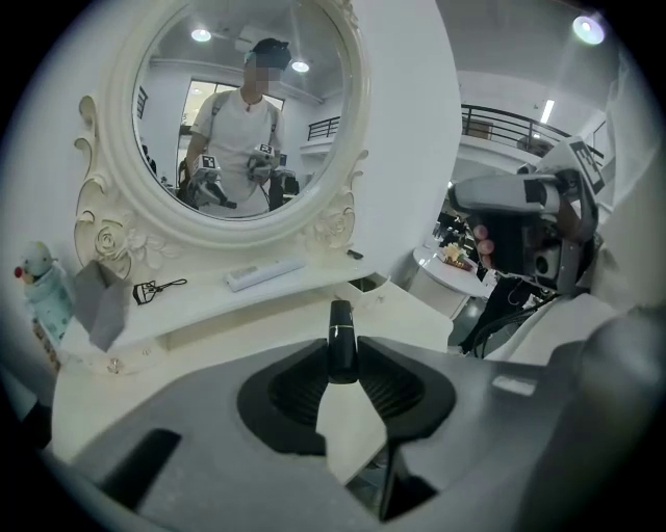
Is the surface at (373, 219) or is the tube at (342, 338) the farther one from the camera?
surface at (373, 219)

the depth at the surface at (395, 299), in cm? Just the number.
50.4

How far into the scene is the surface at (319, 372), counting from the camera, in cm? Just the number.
9.5

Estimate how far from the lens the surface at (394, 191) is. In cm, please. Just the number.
64.1

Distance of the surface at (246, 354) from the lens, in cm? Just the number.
23.6

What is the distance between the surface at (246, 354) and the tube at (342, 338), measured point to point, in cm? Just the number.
23.8

